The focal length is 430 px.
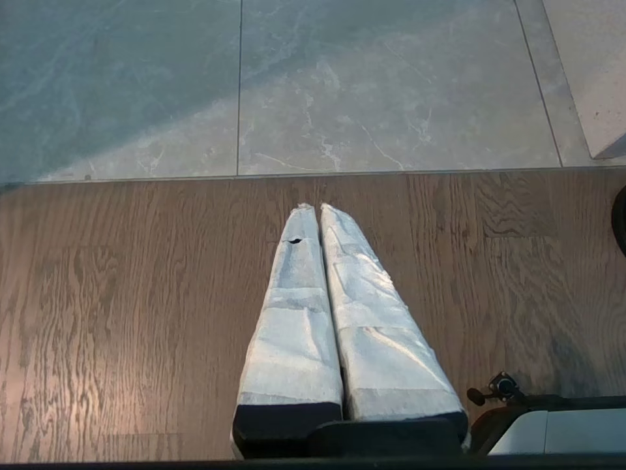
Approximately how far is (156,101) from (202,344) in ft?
1.642

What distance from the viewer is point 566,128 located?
0.862 m

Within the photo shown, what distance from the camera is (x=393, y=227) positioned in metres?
0.769

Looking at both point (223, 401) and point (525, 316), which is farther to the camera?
point (525, 316)

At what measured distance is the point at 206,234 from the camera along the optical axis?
74.2 cm

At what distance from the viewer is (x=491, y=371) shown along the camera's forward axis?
0.689m

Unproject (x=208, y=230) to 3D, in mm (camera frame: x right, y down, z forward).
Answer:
(-189, -7, 745)

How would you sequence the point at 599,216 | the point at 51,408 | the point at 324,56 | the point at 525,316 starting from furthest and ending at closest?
the point at 324,56 → the point at 599,216 → the point at 525,316 → the point at 51,408

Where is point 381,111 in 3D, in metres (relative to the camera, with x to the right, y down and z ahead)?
(0.133, -0.245, 0.859)

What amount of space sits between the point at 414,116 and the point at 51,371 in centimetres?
79.4

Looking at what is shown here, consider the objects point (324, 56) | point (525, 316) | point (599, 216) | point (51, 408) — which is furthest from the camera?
point (324, 56)

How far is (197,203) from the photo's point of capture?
0.763 meters

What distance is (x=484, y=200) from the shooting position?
79.7 centimetres

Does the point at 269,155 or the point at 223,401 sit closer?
the point at 223,401

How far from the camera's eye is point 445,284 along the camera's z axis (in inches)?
28.98

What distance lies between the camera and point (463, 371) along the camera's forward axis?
68.7cm

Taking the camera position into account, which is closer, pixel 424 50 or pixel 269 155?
pixel 269 155

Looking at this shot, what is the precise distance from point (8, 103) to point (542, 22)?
1141mm

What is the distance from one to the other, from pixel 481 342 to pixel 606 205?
357mm

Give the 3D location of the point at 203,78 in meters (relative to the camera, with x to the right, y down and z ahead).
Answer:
(-0.229, -0.325, 0.870)

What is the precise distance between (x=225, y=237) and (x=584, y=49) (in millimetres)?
763

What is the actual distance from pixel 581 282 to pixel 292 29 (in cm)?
74.9

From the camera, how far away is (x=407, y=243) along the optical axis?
2.493 feet
